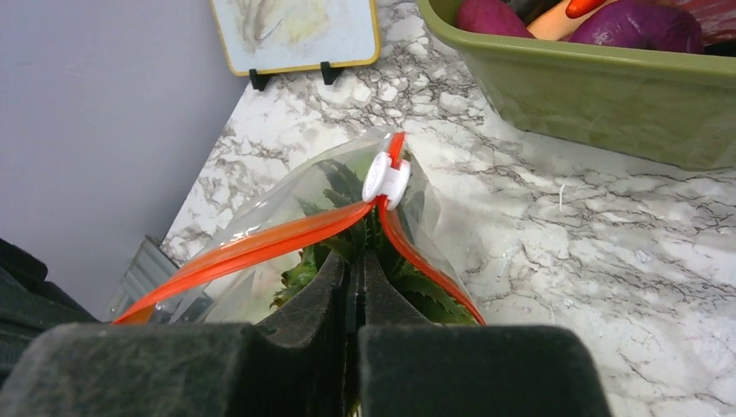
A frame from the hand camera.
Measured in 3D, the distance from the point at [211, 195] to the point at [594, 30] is 21.6 inches.
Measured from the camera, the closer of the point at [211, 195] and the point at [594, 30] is the point at [594, 30].
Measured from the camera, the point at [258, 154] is 22.7 inches away.
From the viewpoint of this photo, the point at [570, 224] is 13.2 inches away.
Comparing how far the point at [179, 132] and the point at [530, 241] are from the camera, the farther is the point at [179, 132].
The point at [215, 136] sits 26.6 inches from the camera.
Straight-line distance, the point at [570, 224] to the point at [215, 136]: 23.2 inches.
